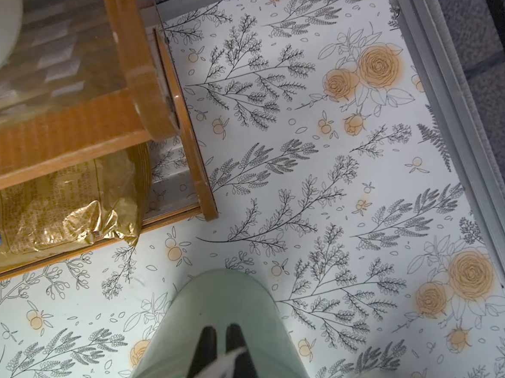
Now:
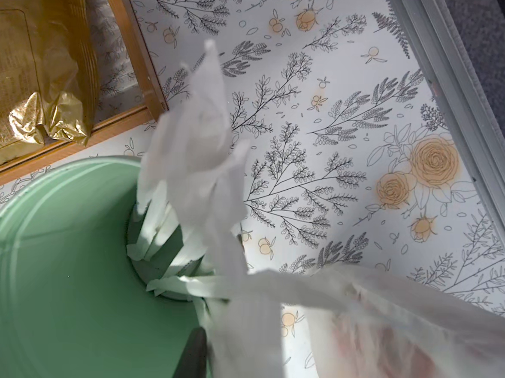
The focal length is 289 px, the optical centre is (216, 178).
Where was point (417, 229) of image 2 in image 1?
[453, 339]
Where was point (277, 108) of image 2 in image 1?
[322, 209]
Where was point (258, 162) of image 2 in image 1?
[302, 261]
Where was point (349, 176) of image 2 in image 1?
[390, 282]
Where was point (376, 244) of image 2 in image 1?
[413, 352]
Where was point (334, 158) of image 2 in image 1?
[376, 263]
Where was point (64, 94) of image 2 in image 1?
[122, 199]
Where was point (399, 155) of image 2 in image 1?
[438, 265]
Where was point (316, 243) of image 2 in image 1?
[356, 348]
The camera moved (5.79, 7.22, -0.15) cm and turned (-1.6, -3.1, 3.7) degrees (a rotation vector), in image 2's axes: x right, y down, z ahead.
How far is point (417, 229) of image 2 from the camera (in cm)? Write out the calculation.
In image 1: (453, 339)
Lens distortion: small, but non-square pixels can throw off triangulation
Depth ≈ 24.8 cm
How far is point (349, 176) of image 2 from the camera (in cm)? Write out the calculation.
In image 1: (390, 282)
Lens distortion: small, but non-square pixels can throw off triangulation
Depth ≈ 25.4 cm
